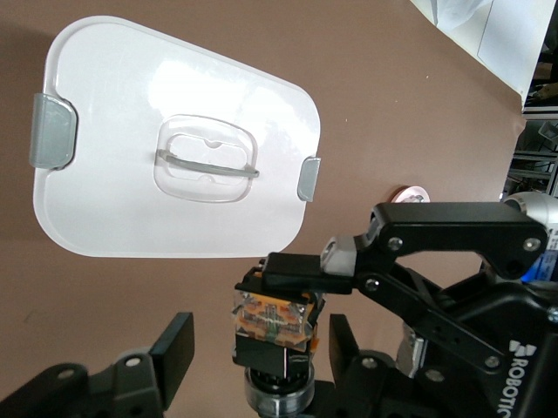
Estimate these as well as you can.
From the camera, how far is point column 344, row 393? No need to be exact.
Answer:
4 inches
Can you measure point column 343, row 165 to point column 316, row 296? No need to be exact.
Answer:
24 inches
Distance of point column 316, row 296 from the lens? No need to be exact.
Answer:
6 inches
Which is closer: point column 113, row 299, point column 316, row 90?
Answer:
point column 113, row 299
Point column 343, row 165 vs point column 438, row 299: is the first one farther from the camera?
Answer:
yes
Using depth, how far is point column 438, row 299 from point column 113, row 299? No need to be exact.
Answer:
20 inches
